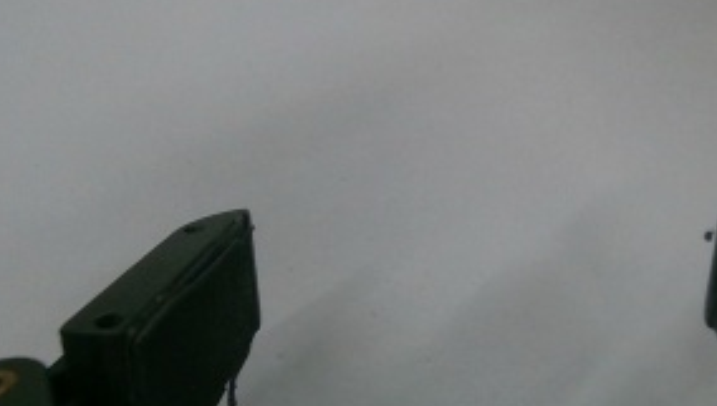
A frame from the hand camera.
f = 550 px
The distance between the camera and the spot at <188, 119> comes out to six inches.
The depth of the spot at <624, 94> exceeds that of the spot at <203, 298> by three inches.
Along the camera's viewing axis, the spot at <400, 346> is five inches out.
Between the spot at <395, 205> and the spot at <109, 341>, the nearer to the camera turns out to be the spot at <109, 341>.
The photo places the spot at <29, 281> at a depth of five inches.
